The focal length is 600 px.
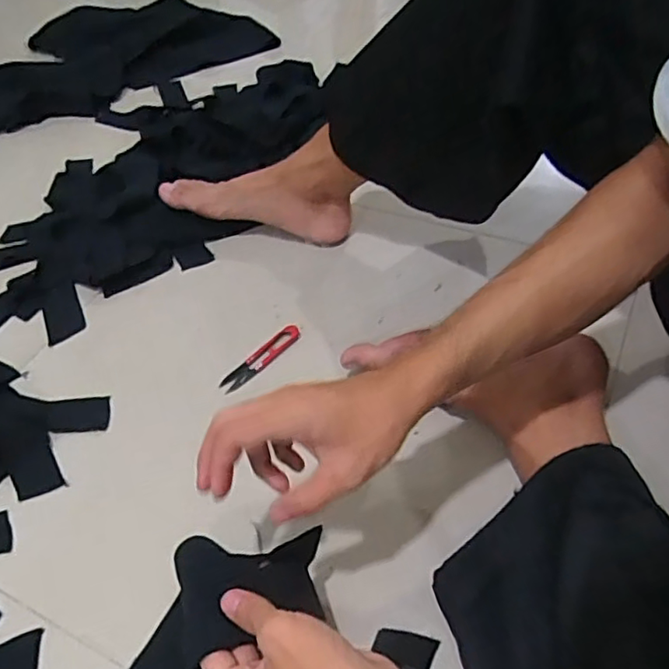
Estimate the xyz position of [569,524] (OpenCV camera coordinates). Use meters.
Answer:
(0.178, 0.144, 0.455)

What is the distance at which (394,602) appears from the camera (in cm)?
48.1

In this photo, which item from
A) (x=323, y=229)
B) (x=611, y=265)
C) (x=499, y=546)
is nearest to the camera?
(x=611, y=265)

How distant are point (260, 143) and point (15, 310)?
0.412 meters

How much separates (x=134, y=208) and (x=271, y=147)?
0.717 feet

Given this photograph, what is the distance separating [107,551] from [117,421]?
13.9 cm

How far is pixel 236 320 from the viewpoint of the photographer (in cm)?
71.3

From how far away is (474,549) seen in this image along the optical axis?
1.561 feet

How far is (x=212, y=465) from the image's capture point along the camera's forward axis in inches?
15.23

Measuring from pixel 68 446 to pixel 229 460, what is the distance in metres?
0.297

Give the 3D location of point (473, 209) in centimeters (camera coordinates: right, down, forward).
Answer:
(14.5, -13.0, 62.6)

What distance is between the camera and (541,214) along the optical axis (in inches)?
29.43

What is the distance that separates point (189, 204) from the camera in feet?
2.626

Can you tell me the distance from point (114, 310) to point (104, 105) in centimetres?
54.0

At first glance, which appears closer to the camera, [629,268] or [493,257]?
[629,268]

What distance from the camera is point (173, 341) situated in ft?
2.288

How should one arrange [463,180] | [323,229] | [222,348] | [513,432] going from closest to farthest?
1. [513,432]
2. [463,180]
3. [222,348]
4. [323,229]

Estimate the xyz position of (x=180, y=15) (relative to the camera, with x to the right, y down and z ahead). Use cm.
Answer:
(-32.2, -66.9, 125.7)

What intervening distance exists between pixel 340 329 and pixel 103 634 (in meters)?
0.376

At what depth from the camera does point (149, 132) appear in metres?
0.961

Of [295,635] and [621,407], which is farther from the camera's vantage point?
[621,407]

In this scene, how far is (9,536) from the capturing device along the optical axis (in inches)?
21.76

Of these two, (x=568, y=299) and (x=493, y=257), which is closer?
(x=568, y=299)
